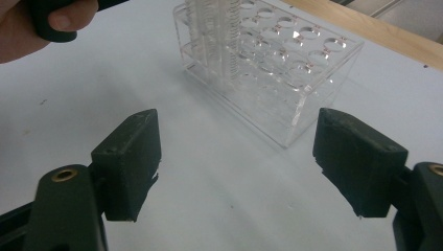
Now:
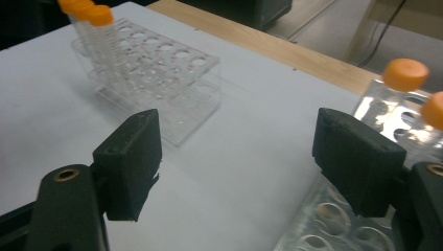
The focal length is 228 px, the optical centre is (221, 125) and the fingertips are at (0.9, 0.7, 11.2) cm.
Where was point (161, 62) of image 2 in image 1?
[283, 43]
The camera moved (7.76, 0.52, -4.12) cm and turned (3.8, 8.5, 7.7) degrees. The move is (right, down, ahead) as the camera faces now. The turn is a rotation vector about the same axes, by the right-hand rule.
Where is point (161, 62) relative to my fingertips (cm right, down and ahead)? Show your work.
Match in image 1: (283, 43)
Lens distortion: small
Without the rotation = (283, 43) rotated by (-3.8, -8.5, -7.7) degrees = (237, 57)
Shift in x = 237 - 161 = 76 px
Pixels from centre = 237 - 221 = 16 px
Depth = (focal length × move right - pixels from centre × move ahead) / shift = (228 × 7.76 - 16 × (-4.12)) / 76 = (1769.28 - (-65.92)) / 76 = 1835.2 / 76 = 24.1 cm
Right of the camera = (x - centre x) × depth / focal length = (161 - 221) × 24.1 / 228 = -6.3 cm
Down from the camera = (y - centre y) × depth / focal length = (62 - 125) × 24.1 / 228 = -6.7 cm
Offset = (right, down, depth) - fingertips = (-6.3, -6.7, 24.1) - (0.9, 0.7, 11.2) = (-7.2, -7.4, 12.9) cm
Between the fingers? no
